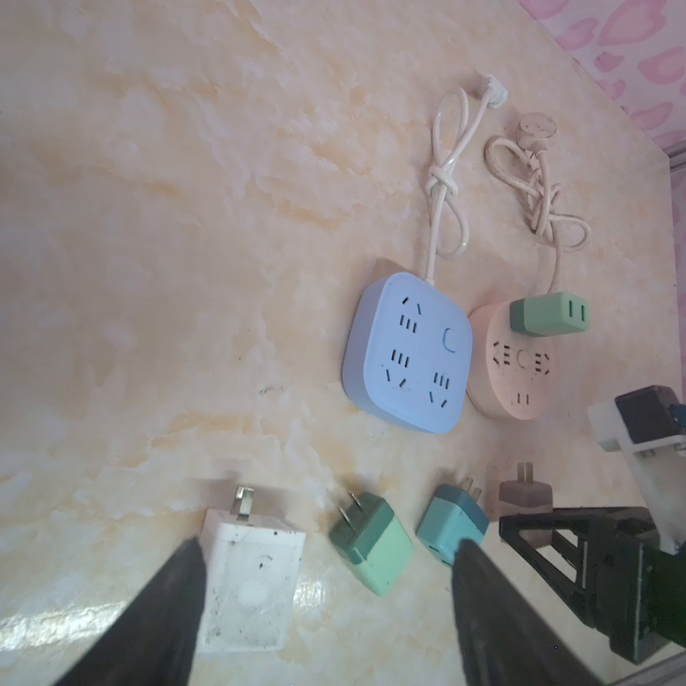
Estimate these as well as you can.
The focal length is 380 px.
> Which way should the camera pan to bring the teal plug near (456, 520) to the centre of the view, left or right?
right
> If you index the photo as a matrix with rows counted from the top, does the square blue power strip near (410, 339) sit in an earlier row than the teal plug near (456, 520)?
yes
> Which side of the image, right or left, is nearer to the teal plug near (456, 520)?
right
